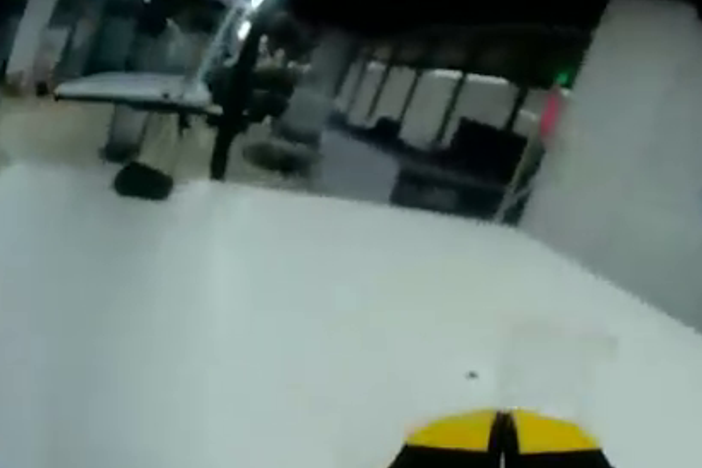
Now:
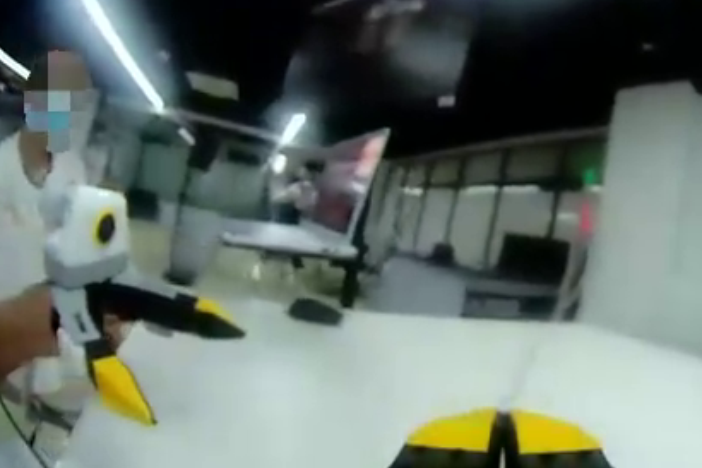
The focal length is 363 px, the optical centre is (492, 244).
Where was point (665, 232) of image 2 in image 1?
[633, 152]
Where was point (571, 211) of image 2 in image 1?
[534, 110]
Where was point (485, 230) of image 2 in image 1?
[440, 113]
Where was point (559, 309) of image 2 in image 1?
[501, 209]
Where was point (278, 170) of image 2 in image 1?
[240, 38]
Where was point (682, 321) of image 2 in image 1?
[633, 250]
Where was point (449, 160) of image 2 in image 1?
[419, 42]
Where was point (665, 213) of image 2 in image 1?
[637, 132]
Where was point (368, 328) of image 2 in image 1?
[205, 204]
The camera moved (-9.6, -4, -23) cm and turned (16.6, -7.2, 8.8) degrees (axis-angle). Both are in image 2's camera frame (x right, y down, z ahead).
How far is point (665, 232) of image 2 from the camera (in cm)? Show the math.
Same point in image 1: (633, 152)
Lens distortion: too large to triangulate
Depth by eye ≈ 271.3 cm
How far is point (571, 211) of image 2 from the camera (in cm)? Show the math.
Same point in image 1: (534, 110)
Lens distortion: small
Corrected for the turn = (534, 110) rotated by (-16.6, 7.2, -8.8) degrees = (565, 211)
Parallax in x = 565 − 571 = -6 px, too small to triangulate
Depth by eye ≈ 392.8 cm
